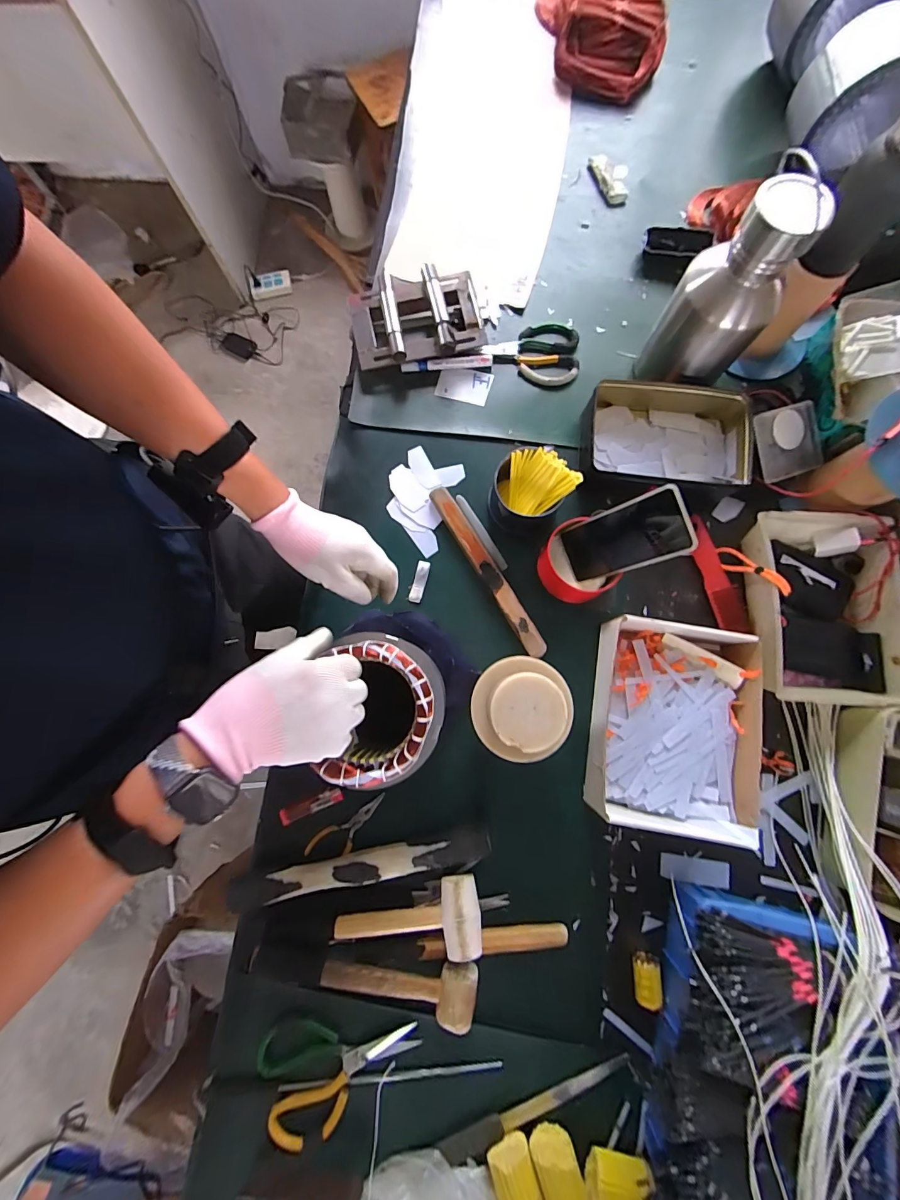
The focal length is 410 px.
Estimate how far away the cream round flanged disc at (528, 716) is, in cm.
44.9
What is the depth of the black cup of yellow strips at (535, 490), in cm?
57.3
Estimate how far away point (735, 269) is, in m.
0.481
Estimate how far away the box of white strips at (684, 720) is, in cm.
52.0
